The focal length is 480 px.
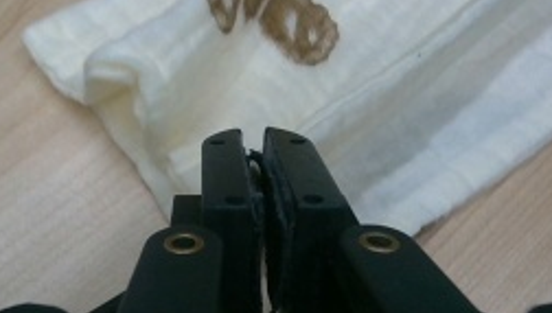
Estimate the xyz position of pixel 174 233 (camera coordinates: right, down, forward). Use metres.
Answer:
(-0.017, 0.013, 0.076)

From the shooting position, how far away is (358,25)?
168 mm

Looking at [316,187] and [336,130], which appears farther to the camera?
[336,130]

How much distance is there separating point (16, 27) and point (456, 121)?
0.489 ft

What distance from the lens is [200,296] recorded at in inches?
2.45

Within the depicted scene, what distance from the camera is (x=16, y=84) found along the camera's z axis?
5.70 inches

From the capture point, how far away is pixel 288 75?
0.15 m

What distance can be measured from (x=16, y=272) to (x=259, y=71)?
0.307 ft

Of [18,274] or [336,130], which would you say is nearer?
[18,274]

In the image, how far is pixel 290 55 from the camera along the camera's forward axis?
15.8 centimetres

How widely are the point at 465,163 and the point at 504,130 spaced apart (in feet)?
0.06

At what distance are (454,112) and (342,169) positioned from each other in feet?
0.15

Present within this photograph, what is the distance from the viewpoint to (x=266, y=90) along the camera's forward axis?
151mm

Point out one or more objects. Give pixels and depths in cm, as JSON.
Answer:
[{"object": "cloth", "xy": [434, 47], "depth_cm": 16.6}]

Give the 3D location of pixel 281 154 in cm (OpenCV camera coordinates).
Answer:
(0.1, 0.0, 9.7)

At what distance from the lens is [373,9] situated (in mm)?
172

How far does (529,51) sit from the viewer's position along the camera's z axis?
6.91 inches

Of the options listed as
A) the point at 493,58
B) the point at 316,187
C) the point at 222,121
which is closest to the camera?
the point at 316,187
